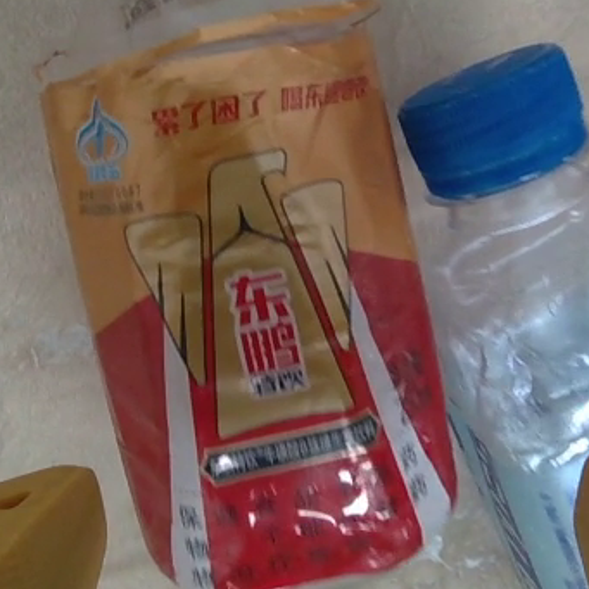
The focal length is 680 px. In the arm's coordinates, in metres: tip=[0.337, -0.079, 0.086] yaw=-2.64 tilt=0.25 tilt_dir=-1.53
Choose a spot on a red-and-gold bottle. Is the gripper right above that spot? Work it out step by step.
Red-and-gold bottle: at (258, 351)
Where the gripper would land: (326, 447)
Gap right in the picture ≈ -0.010 m
Gap up in the picture ≈ 0.017 m
Picture right, in the arm's axes = (cos(yaw), sin(yaw)) = (cos(-2.64), sin(-2.64)) = (-0.877, -0.481)
Picture up, in the arm's axes = (-sin(yaw), cos(yaw)) = (0.481, -0.877)
Move = gap right * picture right + gap up * picture up = -0.010 * (-0.877, -0.481) + 0.017 * (0.481, -0.877) = (0.017, -0.010) m
Target = tip + move = (0.337, -0.079) + (0.017, -0.010) = (0.354, -0.089) m
Distance to move = sqrt(0.017^2 + (-0.010)^2) = 0.01972 m
Lined up (within 0.02 m)? 0.01972 < 0.02, so yes
